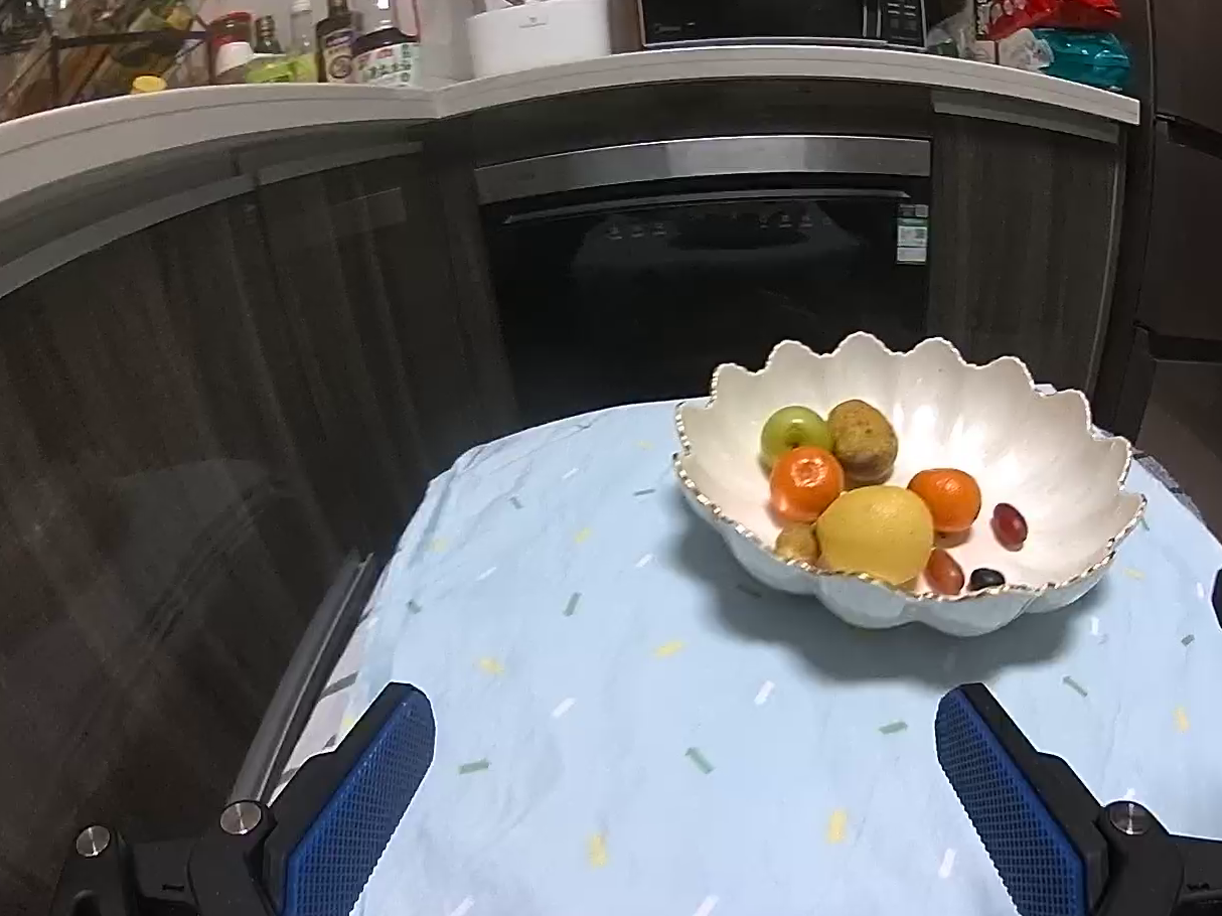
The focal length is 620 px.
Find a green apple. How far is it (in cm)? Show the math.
Position in the image: (794, 426)
Edge pixels: (760, 444), (825, 422)
Size in the image = √((825 - 760)² + (444 - 422)²) = 69 px
Real size ≈ 4.5 cm
Depth = focal length · real size / size in the image = 620 · 4.5 / 69 = 40.4 cm
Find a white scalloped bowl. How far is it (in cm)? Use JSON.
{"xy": [1035, 453], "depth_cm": 38.5}
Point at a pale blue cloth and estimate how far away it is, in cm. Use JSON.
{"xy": [582, 635], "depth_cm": 32.2}
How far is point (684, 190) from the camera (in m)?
0.702
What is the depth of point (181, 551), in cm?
27.2
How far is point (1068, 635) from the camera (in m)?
0.288
